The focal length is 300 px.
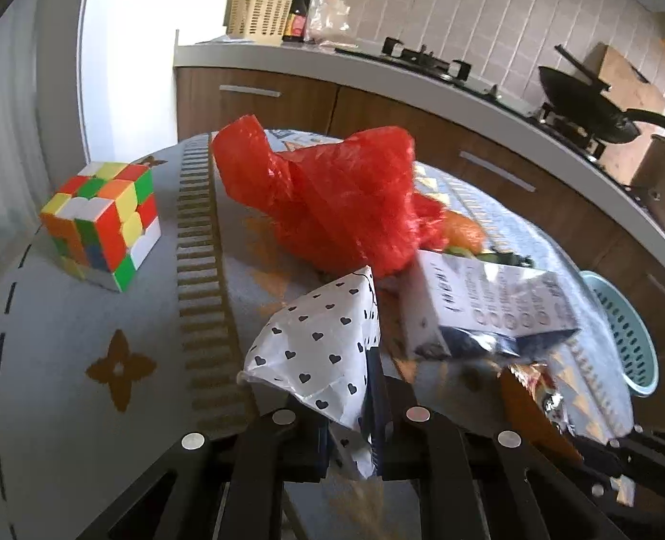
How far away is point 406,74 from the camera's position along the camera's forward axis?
1.205ft

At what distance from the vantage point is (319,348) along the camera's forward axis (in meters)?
0.09

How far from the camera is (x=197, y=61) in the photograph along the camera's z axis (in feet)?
1.49

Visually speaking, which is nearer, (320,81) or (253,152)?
(253,152)

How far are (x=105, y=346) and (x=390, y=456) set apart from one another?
148mm

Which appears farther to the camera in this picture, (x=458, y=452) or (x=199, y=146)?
(x=199, y=146)

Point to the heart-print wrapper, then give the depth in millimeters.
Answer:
(319, 339), 91 millimeters

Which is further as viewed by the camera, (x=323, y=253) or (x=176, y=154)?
(x=176, y=154)

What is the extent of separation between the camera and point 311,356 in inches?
3.37

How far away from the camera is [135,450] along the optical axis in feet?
0.30

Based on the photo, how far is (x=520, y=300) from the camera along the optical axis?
0.17m

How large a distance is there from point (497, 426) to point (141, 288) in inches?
8.92

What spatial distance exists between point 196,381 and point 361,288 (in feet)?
0.30

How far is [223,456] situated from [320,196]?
4.77 inches

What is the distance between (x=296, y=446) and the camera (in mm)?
68

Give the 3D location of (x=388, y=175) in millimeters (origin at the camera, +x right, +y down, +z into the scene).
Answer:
(28, -48, 141)

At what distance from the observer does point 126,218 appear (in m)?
0.13

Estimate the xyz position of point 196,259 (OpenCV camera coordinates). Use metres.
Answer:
(-0.087, -0.008, 0.173)
